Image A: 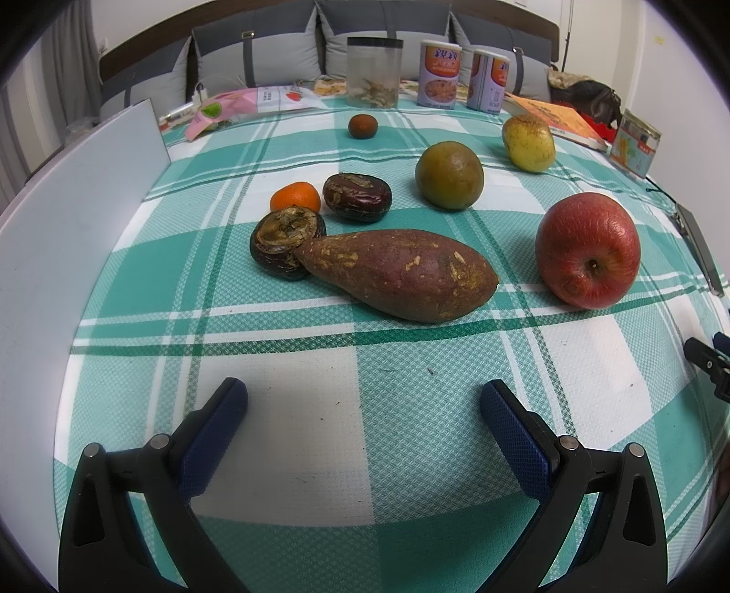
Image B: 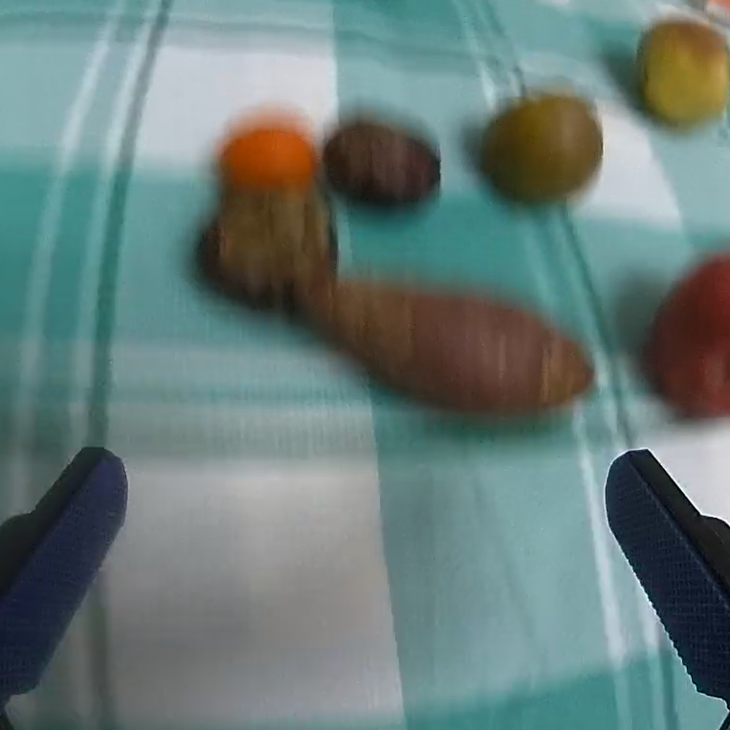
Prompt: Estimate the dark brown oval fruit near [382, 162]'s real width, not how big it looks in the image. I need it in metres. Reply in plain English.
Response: To fit around the dark brown oval fruit near [382, 162], the fingers should spread 0.043m.

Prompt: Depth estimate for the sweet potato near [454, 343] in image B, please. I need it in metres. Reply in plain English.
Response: In camera coordinates, the sweet potato near [454, 343] in image B has a depth of 0.153m.

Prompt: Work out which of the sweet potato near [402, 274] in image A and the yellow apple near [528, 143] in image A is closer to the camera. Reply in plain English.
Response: Depth-wise, of the sweet potato near [402, 274] in image A and the yellow apple near [528, 143] in image A, the nearer is the sweet potato.

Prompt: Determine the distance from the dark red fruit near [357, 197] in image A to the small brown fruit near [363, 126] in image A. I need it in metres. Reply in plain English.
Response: In the real scene, the dark red fruit near [357, 197] in image A and the small brown fruit near [363, 126] in image A are separated by 0.151m, point to point.

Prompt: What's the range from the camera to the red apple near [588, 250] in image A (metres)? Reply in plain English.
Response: The red apple near [588, 250] in image A sits 0.104m from the camera.

